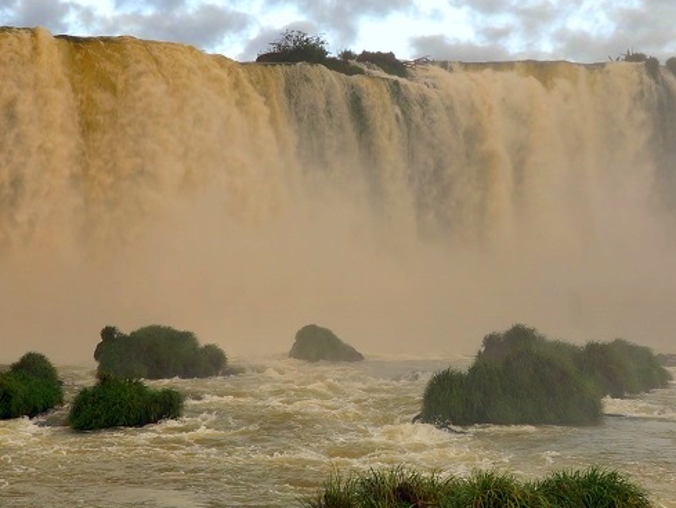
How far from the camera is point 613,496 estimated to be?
906 centimetres

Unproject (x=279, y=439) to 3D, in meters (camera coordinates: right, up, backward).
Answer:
(-0.79, -2.56, -15.26)

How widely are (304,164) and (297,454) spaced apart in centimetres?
2622

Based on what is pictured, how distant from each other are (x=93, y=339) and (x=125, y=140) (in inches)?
258

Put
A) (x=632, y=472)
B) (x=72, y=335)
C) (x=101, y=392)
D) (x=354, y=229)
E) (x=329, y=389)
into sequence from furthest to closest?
(x=354, y=229) > (x=72, y=335) > (x=329, y=389) > (x=101, y=392) > (x=632, y=472)

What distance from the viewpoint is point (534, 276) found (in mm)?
46160

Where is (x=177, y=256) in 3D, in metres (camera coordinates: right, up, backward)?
(-5.10, -0.09, -35.69)

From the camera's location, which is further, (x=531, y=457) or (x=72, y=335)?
(x=72, y=335)

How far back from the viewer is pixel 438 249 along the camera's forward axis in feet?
145

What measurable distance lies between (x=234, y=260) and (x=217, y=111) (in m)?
4.95

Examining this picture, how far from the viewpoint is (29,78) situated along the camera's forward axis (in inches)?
1312

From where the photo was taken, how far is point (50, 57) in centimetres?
3383

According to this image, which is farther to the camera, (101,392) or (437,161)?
(437,161)

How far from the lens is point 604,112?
49436 mm

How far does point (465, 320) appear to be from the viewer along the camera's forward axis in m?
41.5

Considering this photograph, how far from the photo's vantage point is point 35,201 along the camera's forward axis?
3342 cm

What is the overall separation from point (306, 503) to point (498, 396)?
25.3 feet

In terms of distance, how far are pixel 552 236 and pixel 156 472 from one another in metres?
36.8

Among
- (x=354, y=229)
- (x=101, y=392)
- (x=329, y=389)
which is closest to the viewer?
(x=101, y=392)

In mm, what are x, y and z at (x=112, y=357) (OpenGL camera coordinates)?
(-4792, -2219, -23906)

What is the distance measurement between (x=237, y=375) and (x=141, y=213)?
1189 centimetres

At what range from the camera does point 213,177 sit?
36.4 m
